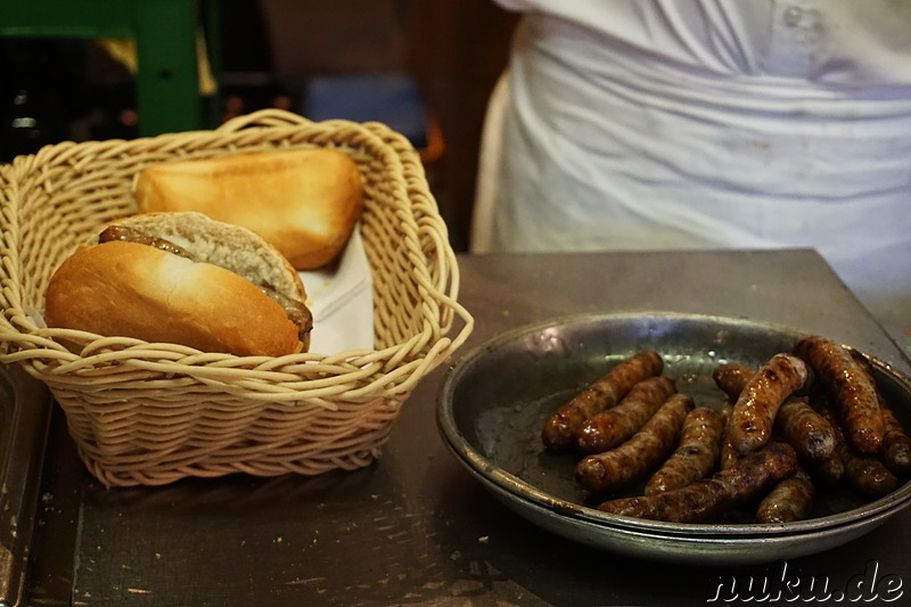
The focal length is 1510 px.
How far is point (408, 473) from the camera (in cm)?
67.5
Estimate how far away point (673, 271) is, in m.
0.890
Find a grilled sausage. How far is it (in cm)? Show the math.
Position in the image: (714, 489)
Edge pixels: (600, 509), (796, 461)
Apparent span = √((796 − 600)² + (509 − 461)²) = 202 px
Actual span ≈ 8.0 cm
Depth = focal length × actual span / apparent span = 1510 × 8.0 / 202 = 59.8 cm
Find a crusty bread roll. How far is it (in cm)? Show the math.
Position in the image: (183, 288)
Edge pixels: (51, 277), (304, 300)
Apparent span = √((304 − 51)² + (300 − 277)²) = 254 px
Actual span ≈ 10.5 cm
Depth = focal length × actual span / apparent span = 1510 × 10.5 / 254 = 62.4 cm
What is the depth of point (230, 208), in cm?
78.5
